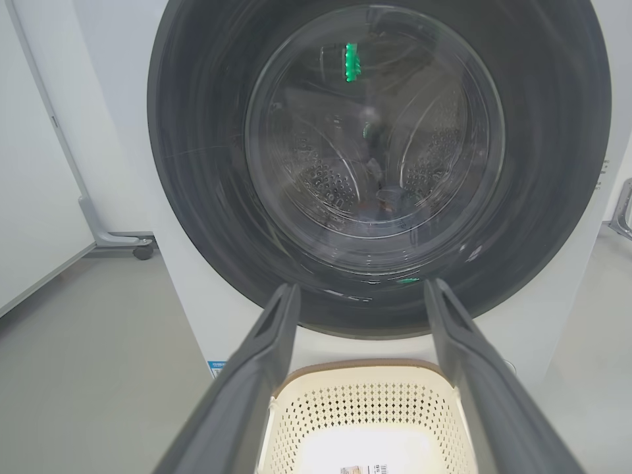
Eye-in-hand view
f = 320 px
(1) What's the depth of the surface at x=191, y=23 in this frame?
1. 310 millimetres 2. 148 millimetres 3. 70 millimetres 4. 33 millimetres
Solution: 1
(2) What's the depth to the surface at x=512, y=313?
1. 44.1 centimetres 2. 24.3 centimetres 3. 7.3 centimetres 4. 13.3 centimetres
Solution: 1
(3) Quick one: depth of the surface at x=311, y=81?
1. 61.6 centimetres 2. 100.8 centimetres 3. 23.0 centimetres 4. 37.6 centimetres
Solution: 4
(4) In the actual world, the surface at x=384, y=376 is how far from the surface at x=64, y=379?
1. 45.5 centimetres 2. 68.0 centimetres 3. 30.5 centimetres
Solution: 2
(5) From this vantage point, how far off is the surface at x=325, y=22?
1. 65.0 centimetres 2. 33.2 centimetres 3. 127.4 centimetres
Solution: 2
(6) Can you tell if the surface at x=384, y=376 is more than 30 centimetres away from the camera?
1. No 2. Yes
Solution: 2
